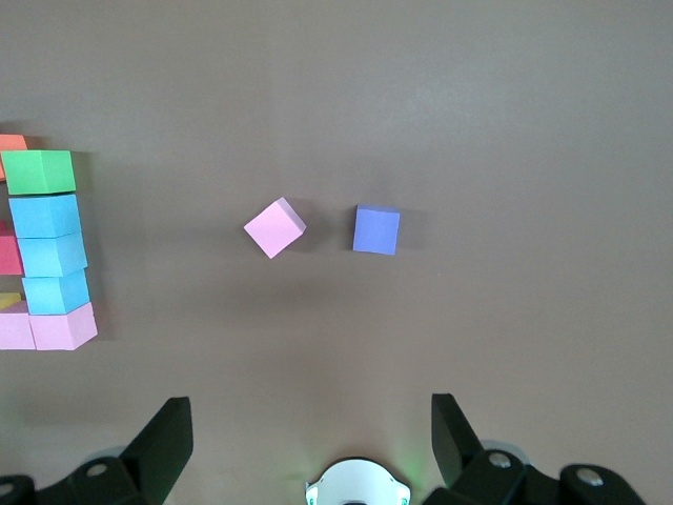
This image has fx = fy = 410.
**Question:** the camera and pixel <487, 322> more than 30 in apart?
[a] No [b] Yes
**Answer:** a

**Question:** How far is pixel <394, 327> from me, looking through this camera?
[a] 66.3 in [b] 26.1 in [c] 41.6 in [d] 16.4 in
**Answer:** b

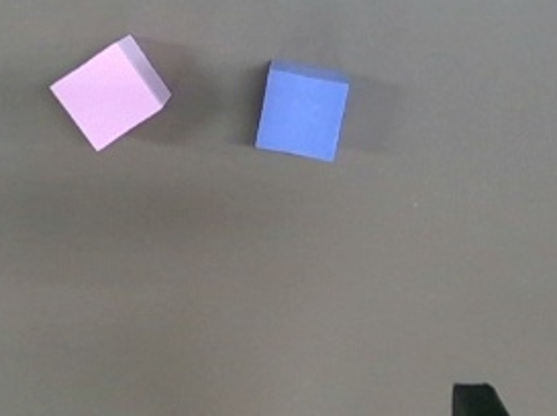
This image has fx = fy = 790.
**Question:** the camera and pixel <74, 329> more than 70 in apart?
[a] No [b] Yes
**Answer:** a

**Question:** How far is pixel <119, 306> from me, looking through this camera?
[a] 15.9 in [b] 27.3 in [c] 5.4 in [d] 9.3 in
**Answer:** b

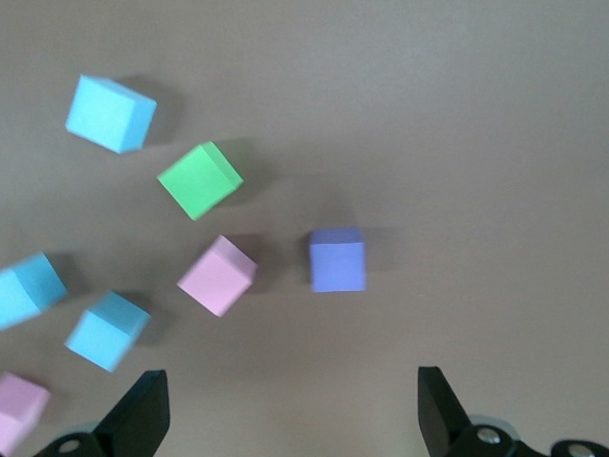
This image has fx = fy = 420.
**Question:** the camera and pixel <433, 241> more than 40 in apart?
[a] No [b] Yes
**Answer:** a

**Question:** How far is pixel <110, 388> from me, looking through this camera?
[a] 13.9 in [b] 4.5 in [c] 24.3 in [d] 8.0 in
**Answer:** c

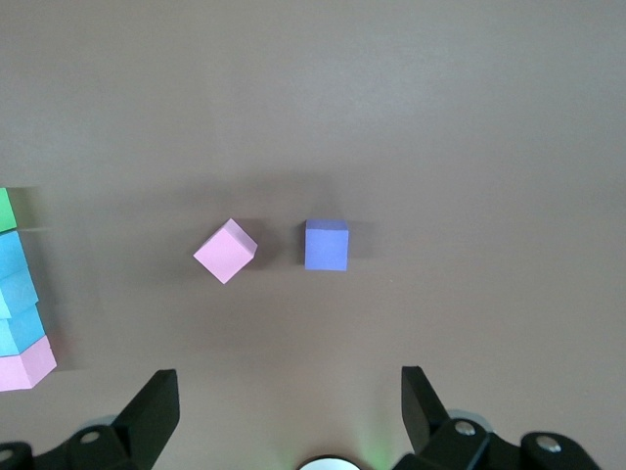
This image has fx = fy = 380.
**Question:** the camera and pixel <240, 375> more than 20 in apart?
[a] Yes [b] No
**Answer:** a

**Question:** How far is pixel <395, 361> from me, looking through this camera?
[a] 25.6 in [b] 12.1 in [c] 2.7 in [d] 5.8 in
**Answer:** a

